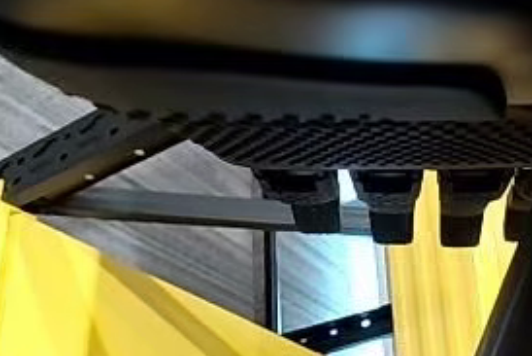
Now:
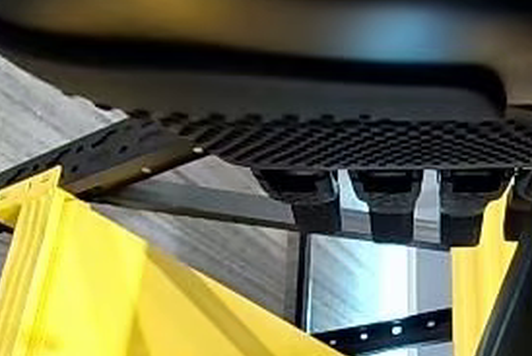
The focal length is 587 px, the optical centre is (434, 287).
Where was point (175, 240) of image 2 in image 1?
[133, 249]
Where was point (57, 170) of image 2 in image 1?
[0, 183]
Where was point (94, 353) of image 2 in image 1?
out of view
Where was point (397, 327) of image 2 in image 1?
[365, 320]
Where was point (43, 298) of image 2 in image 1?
out of view
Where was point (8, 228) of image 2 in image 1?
out of view
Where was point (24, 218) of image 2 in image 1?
out of view
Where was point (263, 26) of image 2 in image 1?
on the gripper
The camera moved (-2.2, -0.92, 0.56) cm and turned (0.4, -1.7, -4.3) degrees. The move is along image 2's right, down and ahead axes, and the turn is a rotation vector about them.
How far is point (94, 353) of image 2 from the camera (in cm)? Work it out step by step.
In image 1: out of view, so can't triangulate
Depth ≈ 48.2 cm
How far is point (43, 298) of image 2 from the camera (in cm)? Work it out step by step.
In image 1: out of view, so can't triangulate
Depth ≈ 45.6 cm
